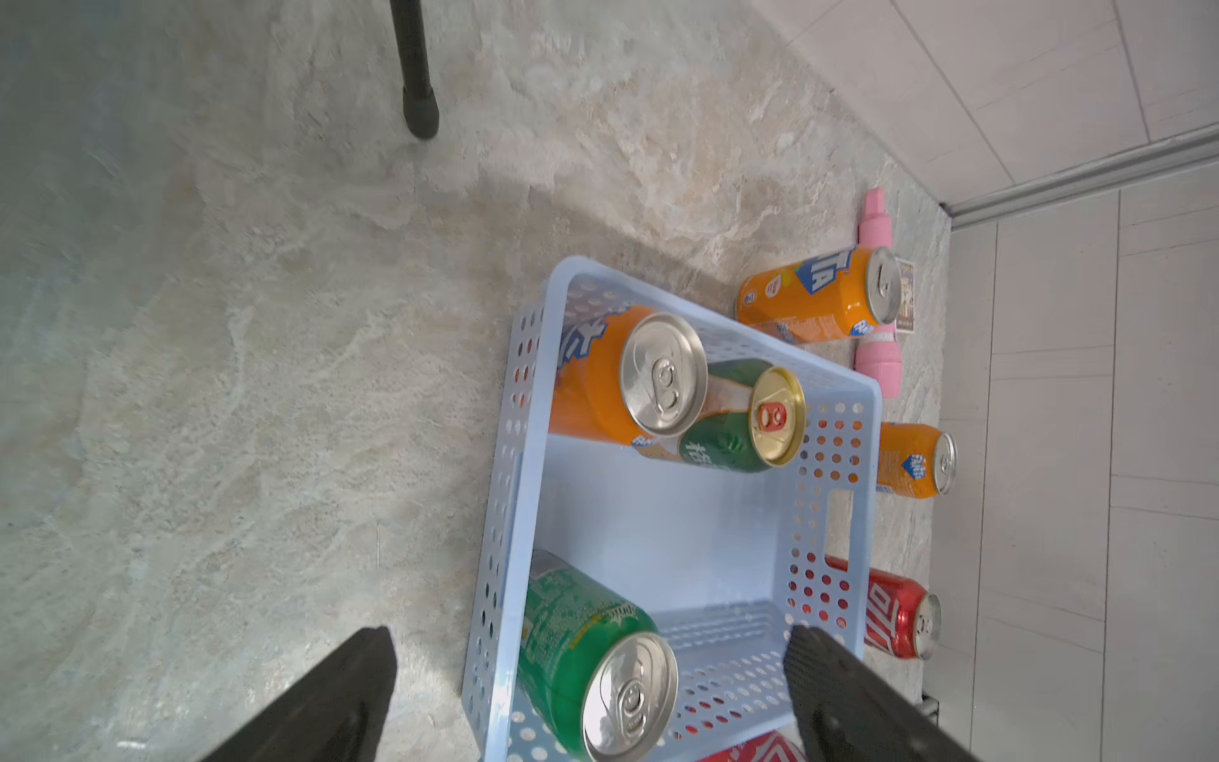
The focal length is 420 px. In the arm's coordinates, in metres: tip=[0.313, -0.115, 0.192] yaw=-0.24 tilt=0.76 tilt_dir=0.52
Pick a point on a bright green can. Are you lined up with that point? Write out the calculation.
Bright green can: at (593, 660)
Where the gripper would land if lowered straight down: (414, 504)
Offset right in the picture ≈ 0.049 m
Offset up in the picture ≈ -0.051 m
Picture right, in the arm's axes = (cos(yaw), sin(yaw)) = (cos(-0.24), sin(-0.24)) = (0.971, -0.238)
Picture up, in the arm's axes = (-sin(yaw), cos(yaw)) = (0.238, 0.971)
Move = offset right * picture right + offset up * picture up = 0.049 * (0.971, -0.238) + (-0.051) * (0.238, 0.971) = (0.035, -0.061) m
Target = tip + move = (0.313, -0.115) + (0.035, -0.061) = (0.348, -0.176) m
Length of the move = sqrt(0.035^2 + (-0.061)^2) = 0.070 m
Lined up (within 0.02 m)? 0.070 >= 0.02, so no
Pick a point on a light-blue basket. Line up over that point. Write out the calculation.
Light-blue basket: at (726, 324)
Where the gripper would land if lowered straight down: (414, 504)
Offset right in the picture ≈ 0.166 m
Offset up in the picture ≈ 0.099 m
Picture right, in the arm's axes = (cos(yaw), sin(yaw)) = (cos(-0.24), sin(-0.24)) = (0.971, -0.238)
Picture up, in the arm's axes = (-sin(yaw), cos(yaw)) = (0.238, 0.971)
Move = offset right * picture right + offset up * picture up = 0.166 * (0.971, -0.238) + 0.099 * (0.238, 0.971) = (0.185, 0.057) m
Target = tip + move = (0.313, -0.115) + (0.185, 0.057) = (0.498, -0.058) m
Length of the move = sqrt(0.185^2 + 0.057^2) = 0.194 m
Already lined up (within 0.02 m)? 0.194 >= 0.02, so no
